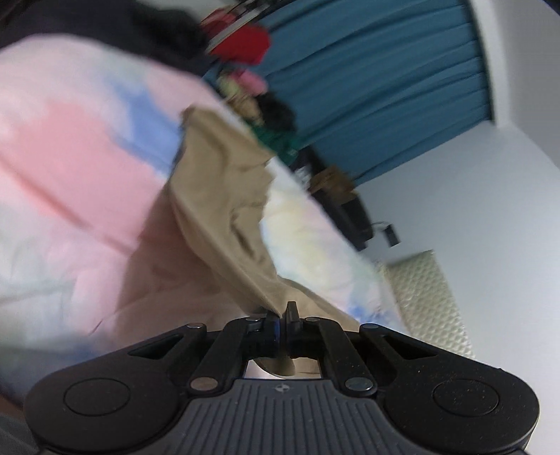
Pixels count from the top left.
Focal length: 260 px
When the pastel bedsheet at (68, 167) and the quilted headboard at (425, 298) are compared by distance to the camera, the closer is the pastel bedsheet.
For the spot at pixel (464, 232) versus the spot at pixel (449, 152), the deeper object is the spot at pixel (449, 152).
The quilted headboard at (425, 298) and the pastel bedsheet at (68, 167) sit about 5.6 ft from each other.
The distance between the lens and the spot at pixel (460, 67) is 4.8 ft.
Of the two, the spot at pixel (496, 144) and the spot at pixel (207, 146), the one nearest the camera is the spot at pixel (207, 146).
